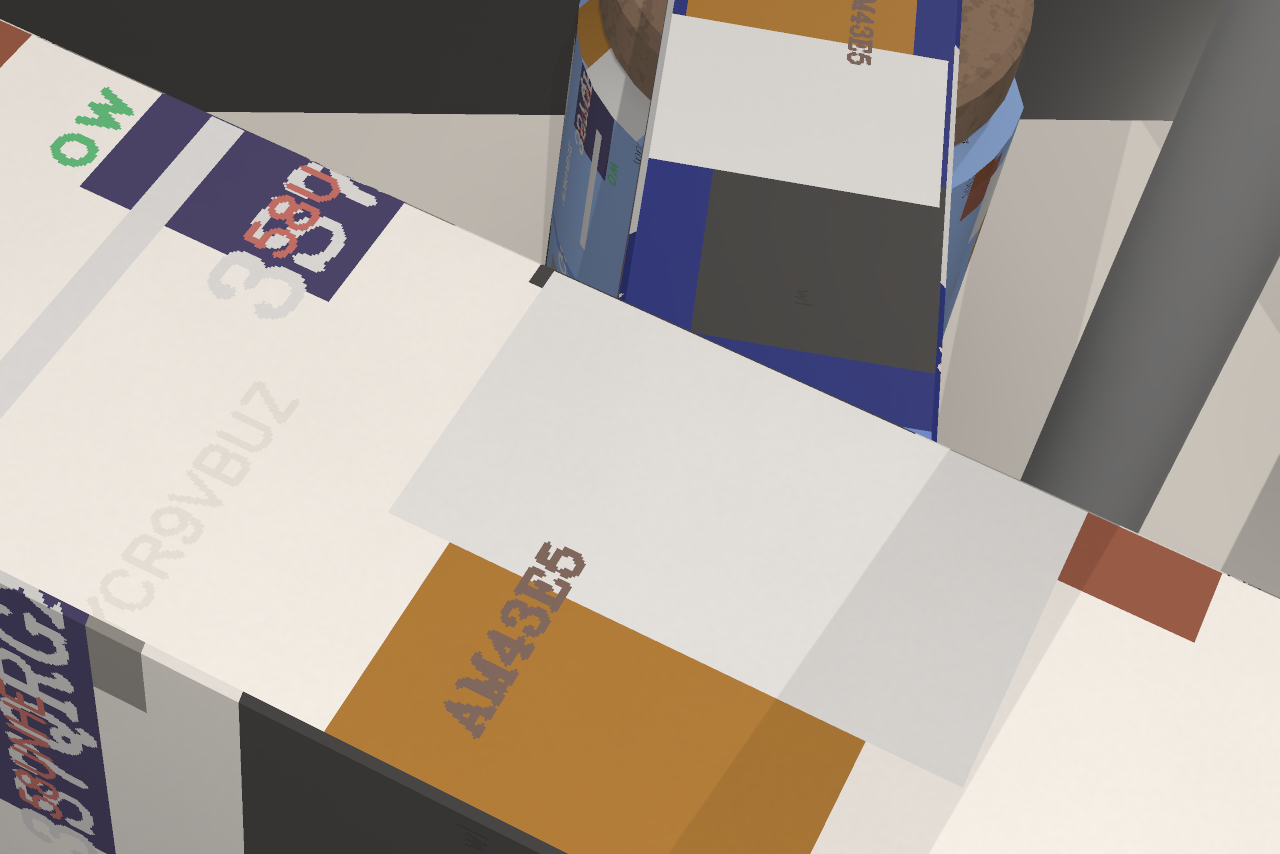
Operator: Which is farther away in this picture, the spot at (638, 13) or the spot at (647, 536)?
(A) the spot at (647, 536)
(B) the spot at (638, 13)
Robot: B
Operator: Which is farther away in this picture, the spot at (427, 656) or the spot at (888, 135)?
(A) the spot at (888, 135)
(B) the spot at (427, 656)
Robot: A
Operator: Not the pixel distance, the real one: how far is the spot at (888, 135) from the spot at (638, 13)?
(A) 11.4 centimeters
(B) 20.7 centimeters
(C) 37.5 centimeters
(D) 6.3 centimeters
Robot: A
